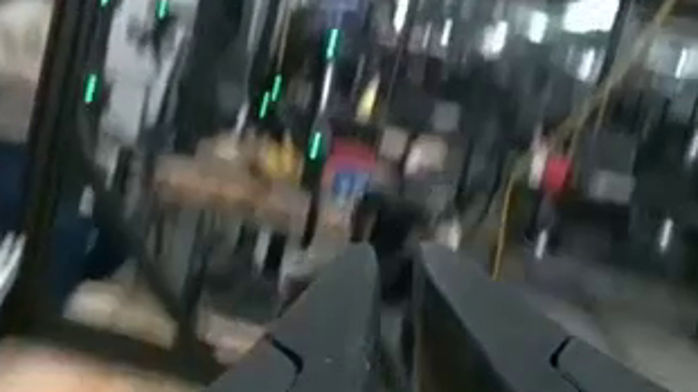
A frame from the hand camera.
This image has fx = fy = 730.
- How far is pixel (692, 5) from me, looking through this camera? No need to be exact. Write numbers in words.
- Three hundred ninety-six centimetres.
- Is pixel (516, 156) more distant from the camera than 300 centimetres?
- Yes.
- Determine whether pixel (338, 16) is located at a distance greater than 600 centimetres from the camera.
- No.
